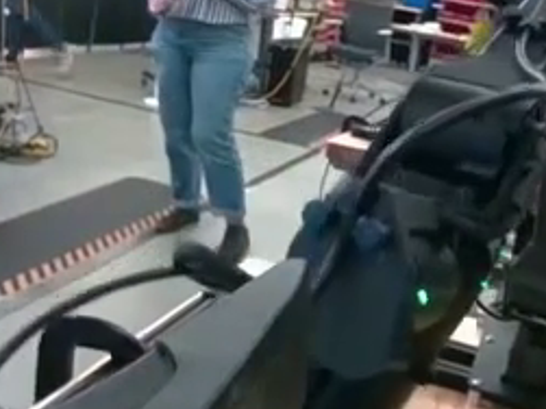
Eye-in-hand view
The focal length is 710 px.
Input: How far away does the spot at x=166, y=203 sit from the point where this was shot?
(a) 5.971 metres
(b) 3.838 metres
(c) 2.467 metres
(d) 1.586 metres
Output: b
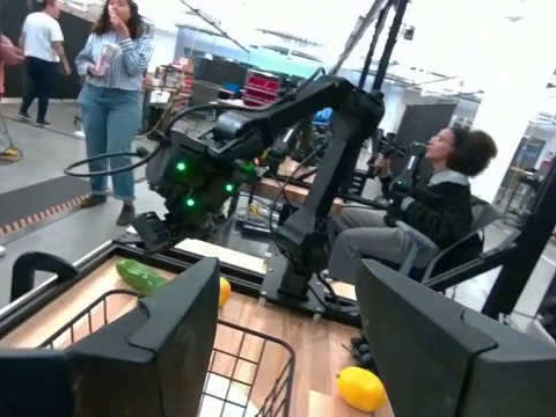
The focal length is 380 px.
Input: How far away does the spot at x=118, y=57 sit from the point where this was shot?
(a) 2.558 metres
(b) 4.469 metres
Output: a
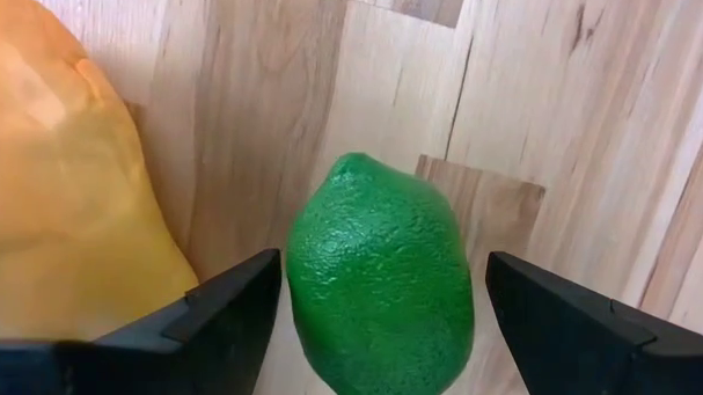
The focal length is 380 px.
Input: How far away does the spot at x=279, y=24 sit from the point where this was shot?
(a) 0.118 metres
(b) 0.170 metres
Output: a
